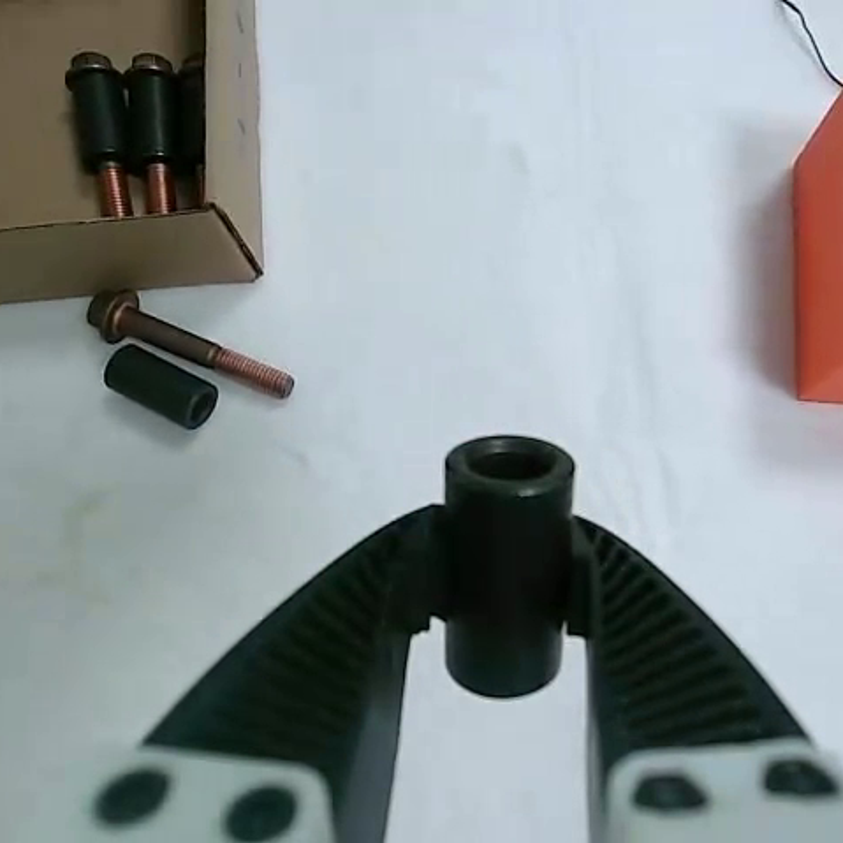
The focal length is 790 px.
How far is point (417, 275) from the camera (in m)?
0.31
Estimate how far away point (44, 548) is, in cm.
27.7
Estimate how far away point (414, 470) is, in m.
0.29
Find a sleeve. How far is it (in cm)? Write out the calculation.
Location: (507, 616)
Edge pixels: (505, 698), (514, 436)
Span in the image = √((514 − 505)² + (698 − 436)²) = 262 px
Actual span ≈ 4.6 cm
Distance from the camera = focal length × actual span ÷ span in the image = 790 × 4.6 ÷ 262 = 13.9 cm
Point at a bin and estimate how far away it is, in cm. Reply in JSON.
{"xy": [833, 264], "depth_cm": 27.5}
